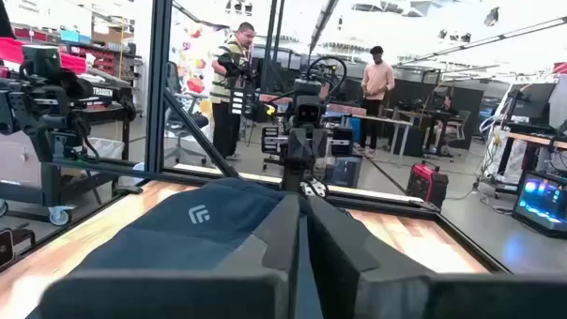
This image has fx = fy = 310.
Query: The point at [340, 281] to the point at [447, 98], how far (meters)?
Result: Approximately 5.46m.
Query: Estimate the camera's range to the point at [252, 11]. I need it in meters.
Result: Approximately 4.42m.
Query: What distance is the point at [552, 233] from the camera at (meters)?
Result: Approximately 2.92m.
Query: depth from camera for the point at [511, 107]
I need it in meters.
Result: Approximately 3.59m.
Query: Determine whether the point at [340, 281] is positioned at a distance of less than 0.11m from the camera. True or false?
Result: True.
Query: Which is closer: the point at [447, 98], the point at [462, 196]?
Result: The point at [462, 196].
